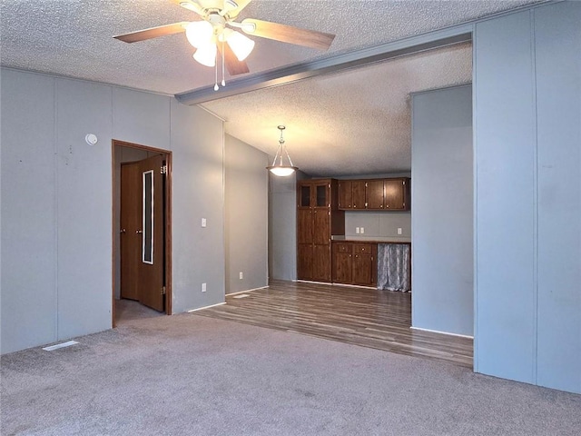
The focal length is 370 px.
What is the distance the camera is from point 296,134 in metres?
6.17

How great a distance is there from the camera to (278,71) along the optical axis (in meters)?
4.10

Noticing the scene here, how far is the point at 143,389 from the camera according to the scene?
9.02 ft

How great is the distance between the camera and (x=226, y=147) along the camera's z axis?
6.41m

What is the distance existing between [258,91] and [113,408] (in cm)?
369

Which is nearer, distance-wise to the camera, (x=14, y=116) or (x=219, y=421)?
(x=219, y=421)

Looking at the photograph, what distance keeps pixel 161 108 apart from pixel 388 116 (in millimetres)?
3061

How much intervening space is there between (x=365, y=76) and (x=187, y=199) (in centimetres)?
284

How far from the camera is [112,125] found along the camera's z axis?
14.3 ft

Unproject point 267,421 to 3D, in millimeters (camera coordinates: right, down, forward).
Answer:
(-144, 1264, 2309)

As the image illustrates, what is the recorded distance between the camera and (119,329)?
14.1 feet

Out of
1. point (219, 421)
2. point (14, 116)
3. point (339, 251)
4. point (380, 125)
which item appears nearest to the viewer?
point (219, 421)

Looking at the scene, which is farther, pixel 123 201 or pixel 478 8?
pixel 123 201

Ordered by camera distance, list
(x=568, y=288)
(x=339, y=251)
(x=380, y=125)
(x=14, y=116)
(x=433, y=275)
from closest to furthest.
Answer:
(x=568, y=288) < (x=14, y=116) < (x=433, y=275) < (x=380, y=125) < (x=339, y=251)

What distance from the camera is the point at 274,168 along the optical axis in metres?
6.00

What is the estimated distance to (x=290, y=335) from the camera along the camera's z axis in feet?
13.3

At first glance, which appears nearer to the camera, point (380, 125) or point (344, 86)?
point (344, 86)

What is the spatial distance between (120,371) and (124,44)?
2.81 metres

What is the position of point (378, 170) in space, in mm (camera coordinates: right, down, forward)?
(1777, -967, 7520)

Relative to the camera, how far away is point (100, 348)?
366cm

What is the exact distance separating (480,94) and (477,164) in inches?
23.0

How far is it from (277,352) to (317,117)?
3.33 meters

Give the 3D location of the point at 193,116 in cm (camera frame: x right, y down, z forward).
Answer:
(-138, -145, 530)
